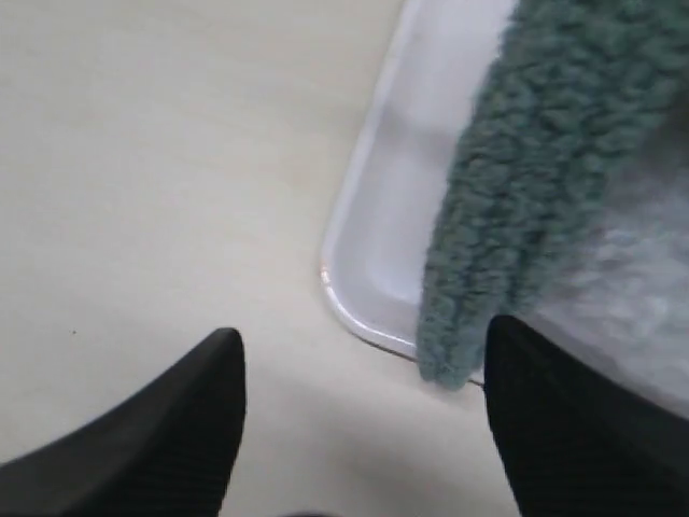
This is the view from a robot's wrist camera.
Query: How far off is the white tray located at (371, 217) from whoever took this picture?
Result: The white tray located at (371, 217) lies at roughly 23 centimetres from the camera.
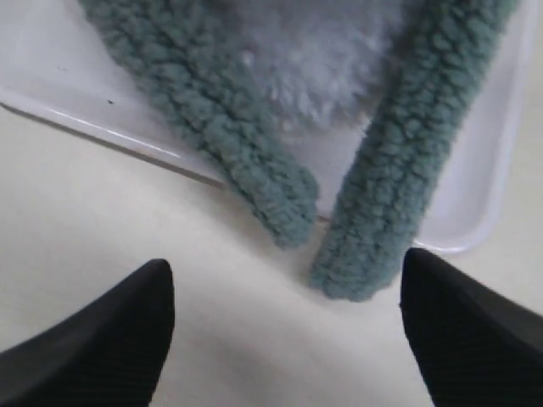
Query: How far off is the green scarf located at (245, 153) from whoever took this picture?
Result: The green scarf located at (245, 153) lies at roughly 12 centimetres from the camera.
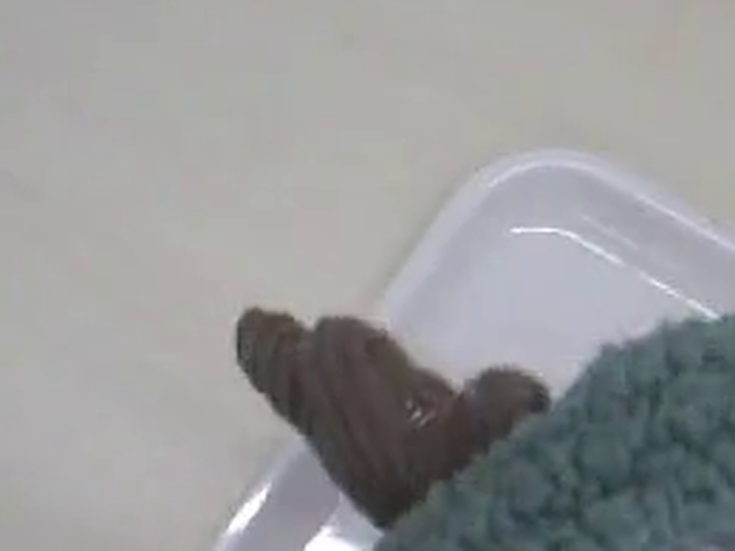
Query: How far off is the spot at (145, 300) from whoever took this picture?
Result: The spot at (145, 300) lies at roughly 38 centimetres from the camera.
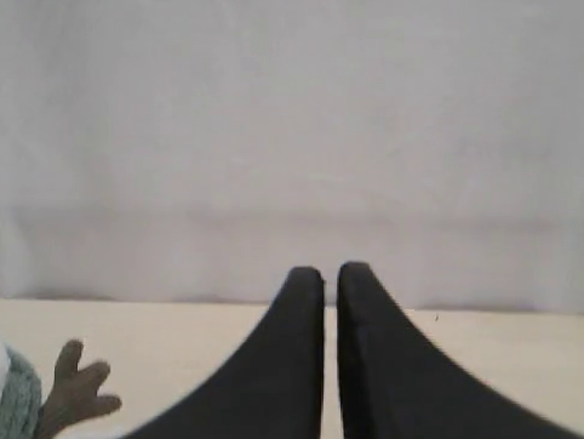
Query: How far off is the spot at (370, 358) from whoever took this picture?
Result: The spot at (370, 358) lies at roughly 8 centimetres from the camera.
